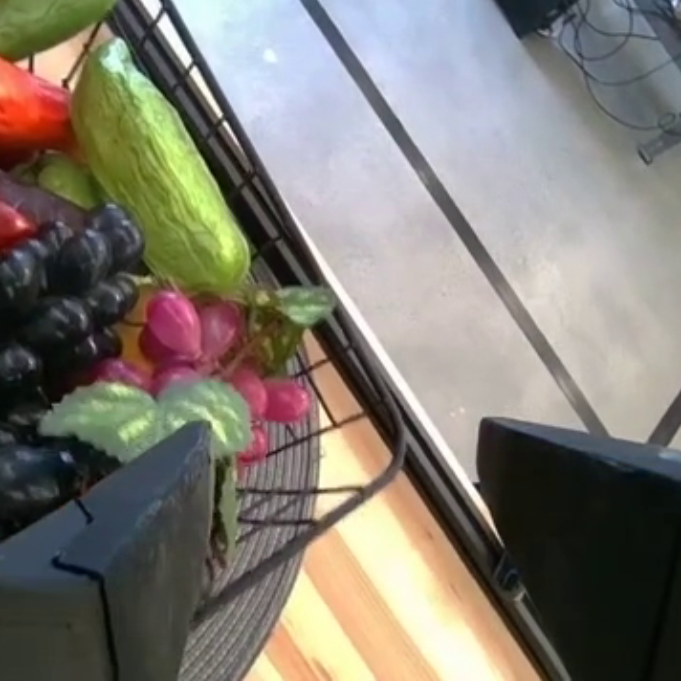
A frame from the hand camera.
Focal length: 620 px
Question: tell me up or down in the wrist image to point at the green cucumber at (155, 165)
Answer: up

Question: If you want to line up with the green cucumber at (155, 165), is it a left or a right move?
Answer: left

